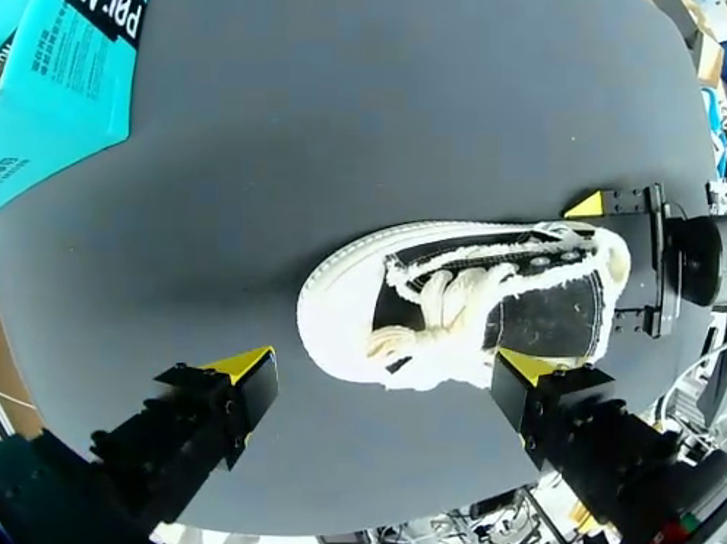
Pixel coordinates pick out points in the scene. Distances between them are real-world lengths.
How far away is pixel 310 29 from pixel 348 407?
305 millimetres

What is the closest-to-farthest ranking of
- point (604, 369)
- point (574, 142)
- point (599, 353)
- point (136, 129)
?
point (599, 353), point (136, 129), point (574, 142), point (604, 369)

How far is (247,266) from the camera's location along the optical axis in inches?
8.38

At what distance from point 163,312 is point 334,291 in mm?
151

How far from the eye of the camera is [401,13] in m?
0.18

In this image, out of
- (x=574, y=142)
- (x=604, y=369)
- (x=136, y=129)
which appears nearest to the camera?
(x=136, y=129)

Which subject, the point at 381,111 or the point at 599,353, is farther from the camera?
the point at 381,111

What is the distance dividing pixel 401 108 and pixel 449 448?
305 millimetres

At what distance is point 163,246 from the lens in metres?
0.20

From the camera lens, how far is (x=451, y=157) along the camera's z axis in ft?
0.69

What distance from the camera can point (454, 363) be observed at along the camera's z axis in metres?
0.15

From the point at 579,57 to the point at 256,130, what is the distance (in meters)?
0.32

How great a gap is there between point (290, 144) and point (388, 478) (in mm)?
316

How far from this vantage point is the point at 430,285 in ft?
0.51

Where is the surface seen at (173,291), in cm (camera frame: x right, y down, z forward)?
(-15.0, 1.9, 21.1)

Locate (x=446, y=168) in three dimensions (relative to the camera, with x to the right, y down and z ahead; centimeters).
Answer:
(6.1, -7.5, 21.2)

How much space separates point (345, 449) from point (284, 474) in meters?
0.07

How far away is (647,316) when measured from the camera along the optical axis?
18.0cm

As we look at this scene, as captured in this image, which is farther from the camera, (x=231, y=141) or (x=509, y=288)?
(x=231, y=141)

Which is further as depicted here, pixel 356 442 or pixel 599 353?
pixel 356 442

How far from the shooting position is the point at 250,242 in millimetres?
210

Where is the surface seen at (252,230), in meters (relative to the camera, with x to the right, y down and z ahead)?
(-0.079, -0.028, 0.208)

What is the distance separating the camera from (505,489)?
0.29 meters
